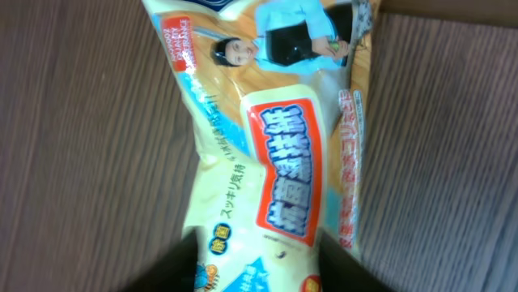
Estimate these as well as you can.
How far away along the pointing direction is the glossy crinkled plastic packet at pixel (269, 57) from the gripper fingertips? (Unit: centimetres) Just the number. 6.2
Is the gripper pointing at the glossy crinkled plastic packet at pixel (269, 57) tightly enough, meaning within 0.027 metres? no
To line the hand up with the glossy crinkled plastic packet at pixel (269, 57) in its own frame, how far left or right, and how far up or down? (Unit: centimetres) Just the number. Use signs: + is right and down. (0.6, -5.6)
